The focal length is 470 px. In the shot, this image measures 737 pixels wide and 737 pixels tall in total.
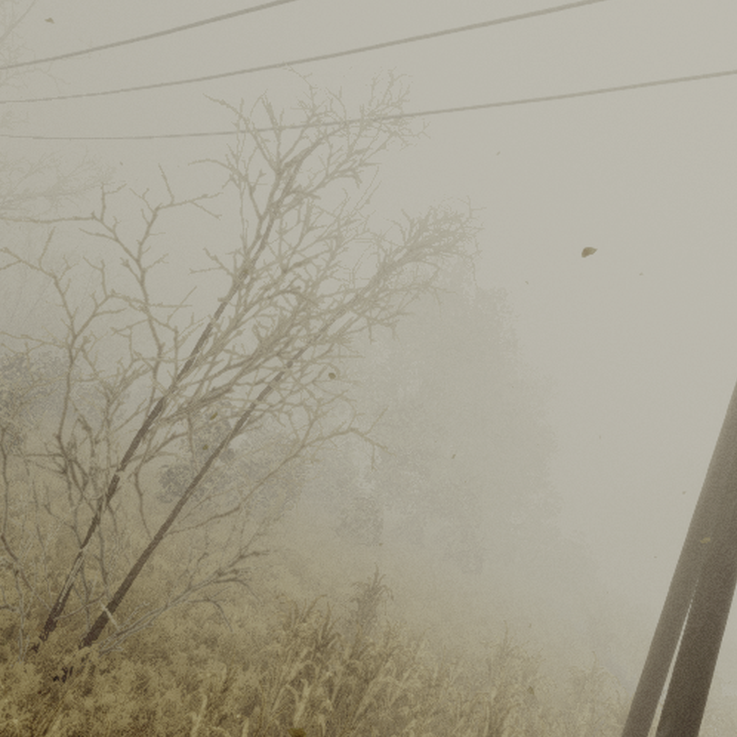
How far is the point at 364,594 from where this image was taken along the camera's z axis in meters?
11.1

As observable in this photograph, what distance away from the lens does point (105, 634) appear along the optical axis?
23.9ft

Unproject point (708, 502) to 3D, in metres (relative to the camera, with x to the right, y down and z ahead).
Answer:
(4.16, 1.65, 5.66)

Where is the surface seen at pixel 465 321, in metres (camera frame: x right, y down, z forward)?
(5.98, -2.77, 28.95)

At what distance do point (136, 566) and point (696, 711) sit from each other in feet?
23.5

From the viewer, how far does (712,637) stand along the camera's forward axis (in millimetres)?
3795

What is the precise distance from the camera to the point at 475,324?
95.7 ft

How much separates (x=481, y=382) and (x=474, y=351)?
172 inches

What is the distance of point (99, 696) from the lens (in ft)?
19.9

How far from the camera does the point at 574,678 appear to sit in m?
11.6

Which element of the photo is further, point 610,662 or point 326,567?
point 610,662

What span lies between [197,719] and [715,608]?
18.8 feet

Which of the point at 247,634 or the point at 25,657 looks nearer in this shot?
the point at 25,657

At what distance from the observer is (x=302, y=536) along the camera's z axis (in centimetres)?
1926

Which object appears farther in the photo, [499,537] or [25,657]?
[499,537]

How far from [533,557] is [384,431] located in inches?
688

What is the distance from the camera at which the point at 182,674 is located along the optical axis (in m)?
7.90

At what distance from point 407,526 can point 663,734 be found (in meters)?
25.9

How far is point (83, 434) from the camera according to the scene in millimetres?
22596

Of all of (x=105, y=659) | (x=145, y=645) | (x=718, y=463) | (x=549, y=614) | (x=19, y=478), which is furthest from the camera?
(x=549, y=614)

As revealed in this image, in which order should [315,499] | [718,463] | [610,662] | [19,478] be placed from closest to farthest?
1. [718,463]
2. [19,478]
3. [610,662]
4. [315,499]

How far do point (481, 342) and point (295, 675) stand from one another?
24.4 metres

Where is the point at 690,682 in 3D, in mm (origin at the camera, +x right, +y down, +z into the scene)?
(2635, 2579, 3738)
